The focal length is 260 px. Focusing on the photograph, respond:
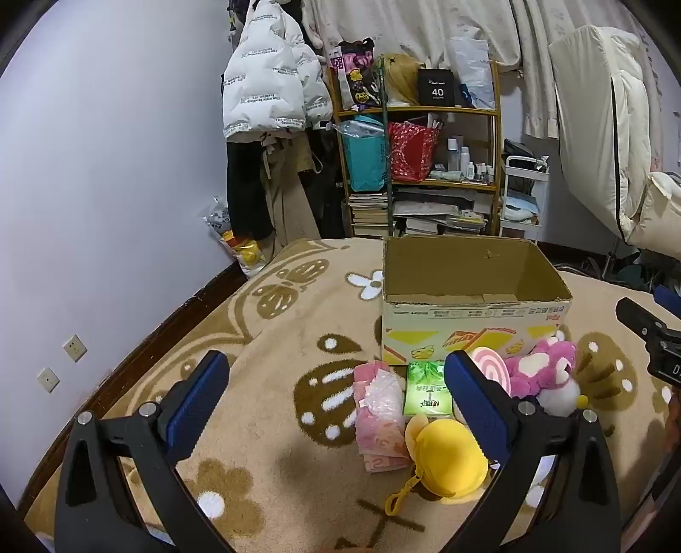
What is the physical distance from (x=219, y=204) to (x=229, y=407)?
1075 mm

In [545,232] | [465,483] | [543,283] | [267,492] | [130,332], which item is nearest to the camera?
[465,483]

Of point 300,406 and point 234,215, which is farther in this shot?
point 234,215

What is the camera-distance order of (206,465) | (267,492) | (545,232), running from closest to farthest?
1. (267,492)
2. (206,465)
3. (545,232)

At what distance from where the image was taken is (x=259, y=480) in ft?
0.695

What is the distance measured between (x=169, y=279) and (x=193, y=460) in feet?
3.341

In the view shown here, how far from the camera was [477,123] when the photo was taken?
97.1 centimetres

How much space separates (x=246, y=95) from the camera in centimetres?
69.2

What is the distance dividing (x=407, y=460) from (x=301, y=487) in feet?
0.371

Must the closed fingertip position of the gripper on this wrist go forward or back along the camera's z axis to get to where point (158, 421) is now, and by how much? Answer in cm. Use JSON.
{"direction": "back", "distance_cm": 7.4}

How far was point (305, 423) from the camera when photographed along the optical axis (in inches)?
10.63

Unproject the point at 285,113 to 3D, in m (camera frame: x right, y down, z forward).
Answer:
(-0.172, -0.551, 0.745)

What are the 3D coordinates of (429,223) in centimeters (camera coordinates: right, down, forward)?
(42.0, -24.9, 113.0)

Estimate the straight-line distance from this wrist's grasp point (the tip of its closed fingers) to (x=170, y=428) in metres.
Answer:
0.090

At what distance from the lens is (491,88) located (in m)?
0.682

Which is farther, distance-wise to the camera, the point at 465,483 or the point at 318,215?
the point at 318,215

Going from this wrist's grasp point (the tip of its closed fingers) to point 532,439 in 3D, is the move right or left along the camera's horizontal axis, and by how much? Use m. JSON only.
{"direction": "right", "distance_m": 0.052}

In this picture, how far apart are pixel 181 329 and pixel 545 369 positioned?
1.311 m

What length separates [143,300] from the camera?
0.919m

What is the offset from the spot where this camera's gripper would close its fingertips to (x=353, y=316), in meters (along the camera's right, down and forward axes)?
(0.025, 0.025, 0.270)

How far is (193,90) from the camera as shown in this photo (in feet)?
2.858

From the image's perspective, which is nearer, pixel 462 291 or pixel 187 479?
pixel 187 479

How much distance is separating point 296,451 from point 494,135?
3.950 ft

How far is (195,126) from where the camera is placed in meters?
0.954

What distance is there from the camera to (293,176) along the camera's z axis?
109.9 centimetres

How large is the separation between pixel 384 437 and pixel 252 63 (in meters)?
1.068

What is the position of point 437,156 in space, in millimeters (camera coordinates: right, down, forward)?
(459, -551, 1044)
